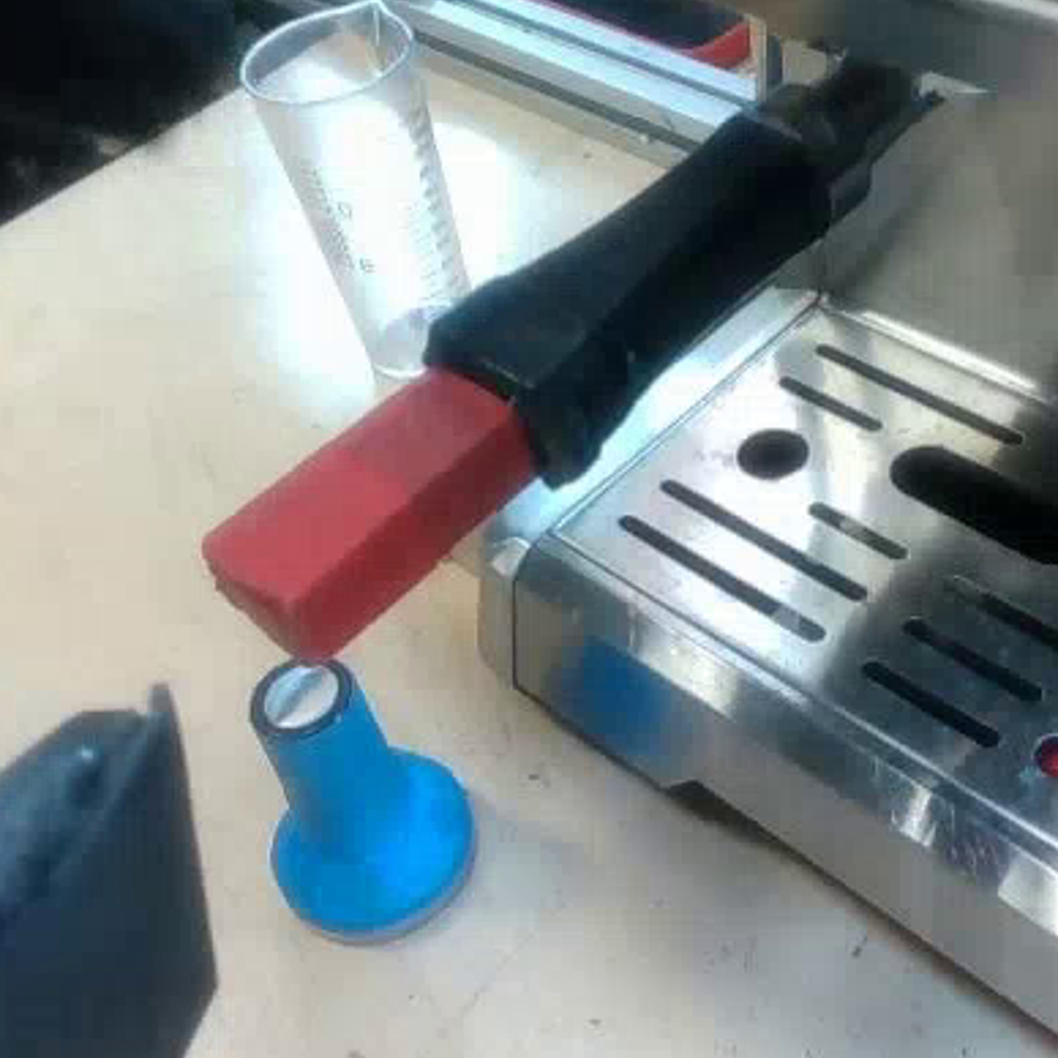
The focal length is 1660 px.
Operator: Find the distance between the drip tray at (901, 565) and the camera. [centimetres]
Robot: I'd estimate 40.0 centimetres.
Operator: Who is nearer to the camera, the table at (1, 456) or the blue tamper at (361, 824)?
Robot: The blue tamper sits closer.
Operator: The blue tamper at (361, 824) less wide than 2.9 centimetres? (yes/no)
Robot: no
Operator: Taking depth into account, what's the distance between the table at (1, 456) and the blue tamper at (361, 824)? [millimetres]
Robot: My estimate is 258 millimetres.
